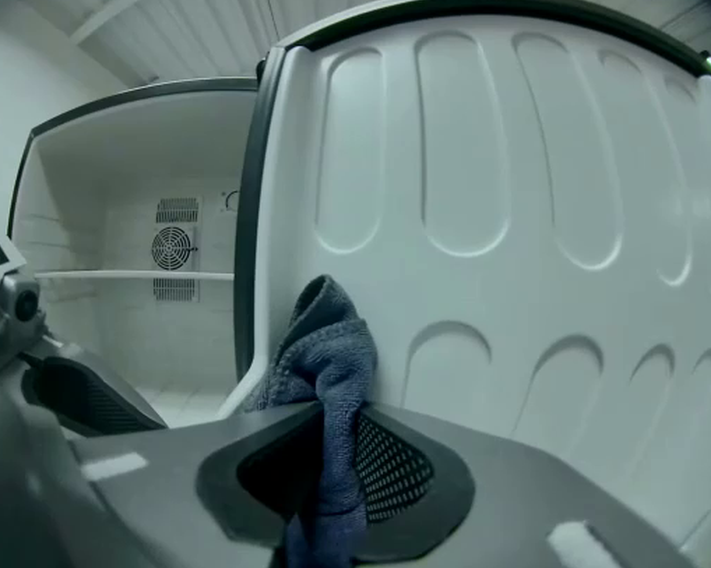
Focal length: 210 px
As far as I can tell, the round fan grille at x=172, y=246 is 305 millimetres from the camera.
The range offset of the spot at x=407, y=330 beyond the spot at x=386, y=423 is 25 millimetres.
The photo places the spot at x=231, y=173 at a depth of 328 millimetres.
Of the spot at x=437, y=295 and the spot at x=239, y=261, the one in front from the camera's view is the spot at x=437, y=295.
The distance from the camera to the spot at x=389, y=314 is 104 millimetres.
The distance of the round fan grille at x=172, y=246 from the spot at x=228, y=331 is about 192 millimetres.
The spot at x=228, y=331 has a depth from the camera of 354 millimetres.
